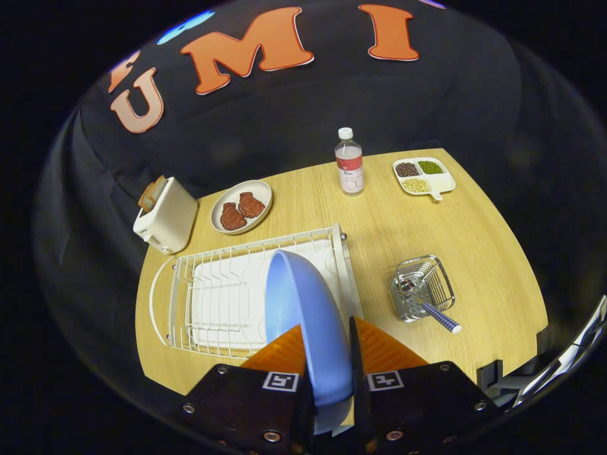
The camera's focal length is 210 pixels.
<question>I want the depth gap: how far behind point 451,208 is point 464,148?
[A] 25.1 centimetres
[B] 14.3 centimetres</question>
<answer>[B]</answer>
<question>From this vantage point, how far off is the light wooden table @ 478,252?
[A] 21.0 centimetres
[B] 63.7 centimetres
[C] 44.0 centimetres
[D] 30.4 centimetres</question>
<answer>[D]</answer>
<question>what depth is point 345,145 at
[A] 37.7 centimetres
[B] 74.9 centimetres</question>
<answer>[A]</answer>
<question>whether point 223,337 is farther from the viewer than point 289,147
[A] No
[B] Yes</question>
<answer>[A]</answer>
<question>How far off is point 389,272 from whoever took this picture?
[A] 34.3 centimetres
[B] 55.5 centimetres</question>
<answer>[A]</answer>
